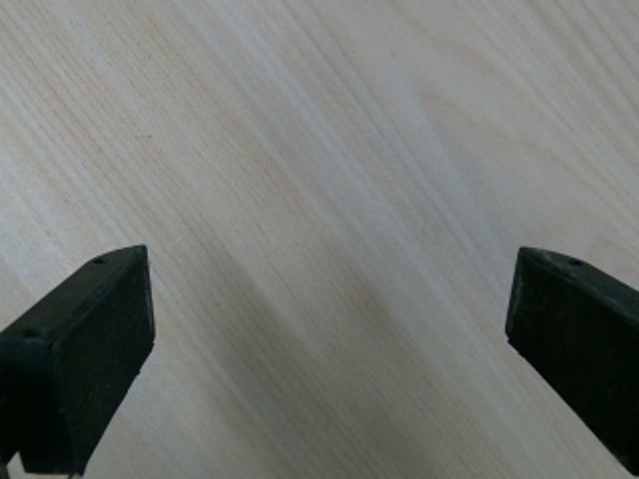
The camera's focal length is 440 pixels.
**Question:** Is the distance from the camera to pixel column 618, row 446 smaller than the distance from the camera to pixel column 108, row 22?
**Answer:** yes

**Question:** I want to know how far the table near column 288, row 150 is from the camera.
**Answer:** about 13.4 cm

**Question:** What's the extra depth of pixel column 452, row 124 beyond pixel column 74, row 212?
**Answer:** about 2.1 cm

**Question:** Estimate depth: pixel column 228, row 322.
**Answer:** about 12.8 cm

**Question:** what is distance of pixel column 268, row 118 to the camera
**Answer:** about 13.4 cm

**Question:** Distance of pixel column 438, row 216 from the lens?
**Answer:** about 14.1 cm

